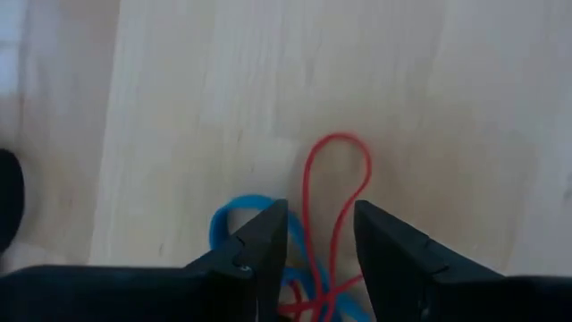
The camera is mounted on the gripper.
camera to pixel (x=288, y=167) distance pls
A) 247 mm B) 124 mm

B)

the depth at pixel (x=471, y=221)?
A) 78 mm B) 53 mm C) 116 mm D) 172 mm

C)

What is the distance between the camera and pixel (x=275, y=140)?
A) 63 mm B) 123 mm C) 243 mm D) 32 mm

B)

